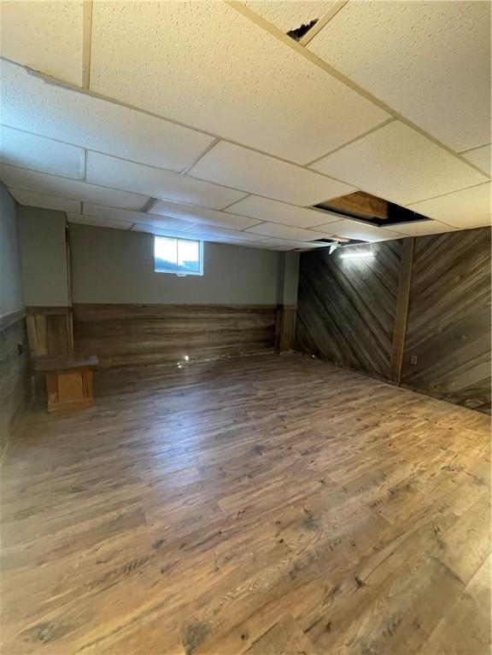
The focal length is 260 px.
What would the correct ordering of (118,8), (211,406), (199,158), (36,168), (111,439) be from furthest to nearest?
(211,406), (111,439), (36,168), (199,158), (118,8)

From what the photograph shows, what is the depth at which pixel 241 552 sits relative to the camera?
57.3 inches

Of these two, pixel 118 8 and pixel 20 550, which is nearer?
pixel 118 8

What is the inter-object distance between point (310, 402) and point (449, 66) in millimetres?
3133

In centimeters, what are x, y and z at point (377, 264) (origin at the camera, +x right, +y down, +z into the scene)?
(219, -104, 438)

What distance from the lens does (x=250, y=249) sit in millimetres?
5480

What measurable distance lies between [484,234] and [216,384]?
395cm

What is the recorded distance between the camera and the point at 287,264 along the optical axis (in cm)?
574

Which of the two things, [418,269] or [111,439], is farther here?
[418,269]

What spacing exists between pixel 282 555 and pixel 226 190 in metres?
2.63

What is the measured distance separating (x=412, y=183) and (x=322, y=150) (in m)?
0.90

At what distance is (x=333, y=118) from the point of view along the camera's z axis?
4.20ft

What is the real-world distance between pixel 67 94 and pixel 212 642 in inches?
96.5

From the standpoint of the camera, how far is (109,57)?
100 centimetres

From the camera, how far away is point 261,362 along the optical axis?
16.9 feet

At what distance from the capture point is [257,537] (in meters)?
1.54

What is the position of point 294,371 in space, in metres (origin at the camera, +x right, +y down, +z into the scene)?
(0.86, 0.78, 4.70)

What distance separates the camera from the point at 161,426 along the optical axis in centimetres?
270

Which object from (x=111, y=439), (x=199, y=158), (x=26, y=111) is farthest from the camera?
(x=111, y=439)

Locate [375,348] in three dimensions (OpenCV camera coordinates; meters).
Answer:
(2.20, 0.36, 4.50)

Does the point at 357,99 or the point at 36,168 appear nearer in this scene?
the point at 357,99

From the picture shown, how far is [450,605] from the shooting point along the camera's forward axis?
125cm

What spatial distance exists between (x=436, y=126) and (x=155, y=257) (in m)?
4.13
